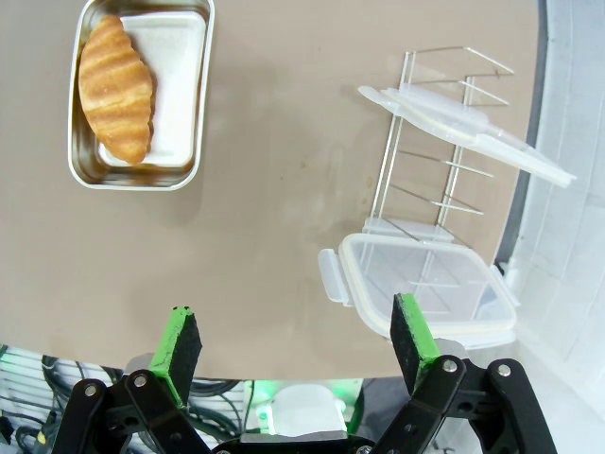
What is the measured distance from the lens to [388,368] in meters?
0.484

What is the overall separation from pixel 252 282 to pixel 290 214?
0.091 meters

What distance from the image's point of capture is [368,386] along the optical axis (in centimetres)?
172.1

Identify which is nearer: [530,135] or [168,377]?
[168,377]

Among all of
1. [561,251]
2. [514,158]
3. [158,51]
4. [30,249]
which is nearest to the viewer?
[514,158]

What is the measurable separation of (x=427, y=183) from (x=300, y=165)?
15.6 cm

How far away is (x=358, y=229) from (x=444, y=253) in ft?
0.353

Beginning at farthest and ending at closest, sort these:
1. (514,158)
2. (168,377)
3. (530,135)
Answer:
(530,135) > (514,158) > (168,377)

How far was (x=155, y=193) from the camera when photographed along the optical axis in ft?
1.107

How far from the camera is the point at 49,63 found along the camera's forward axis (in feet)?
0.859

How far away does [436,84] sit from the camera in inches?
13.75

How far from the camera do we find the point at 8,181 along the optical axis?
0.957ft

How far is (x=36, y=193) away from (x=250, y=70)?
277 millimetres

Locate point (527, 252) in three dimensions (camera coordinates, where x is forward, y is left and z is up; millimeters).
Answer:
(1375, -1054, -87)

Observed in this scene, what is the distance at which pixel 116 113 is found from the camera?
0.248m

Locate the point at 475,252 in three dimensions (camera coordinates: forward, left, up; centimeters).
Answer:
(44.0, -24.2, -2.6)

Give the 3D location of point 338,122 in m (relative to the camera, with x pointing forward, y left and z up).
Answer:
(0.348, -0.038, 0.116)

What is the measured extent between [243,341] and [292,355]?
70 mm

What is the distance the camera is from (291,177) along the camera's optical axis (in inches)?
14.14

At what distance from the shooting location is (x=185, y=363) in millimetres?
110

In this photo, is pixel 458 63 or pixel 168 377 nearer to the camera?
pixel 168 377

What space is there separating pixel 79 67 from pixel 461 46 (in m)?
0.405
